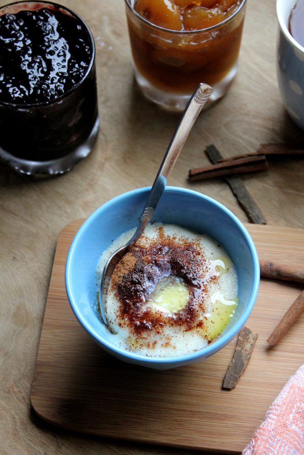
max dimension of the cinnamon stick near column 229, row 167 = 2 inches.
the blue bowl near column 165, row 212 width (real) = 5 inches.
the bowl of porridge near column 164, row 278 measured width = 5 inches.
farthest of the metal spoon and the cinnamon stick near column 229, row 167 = The cinnamon stick.
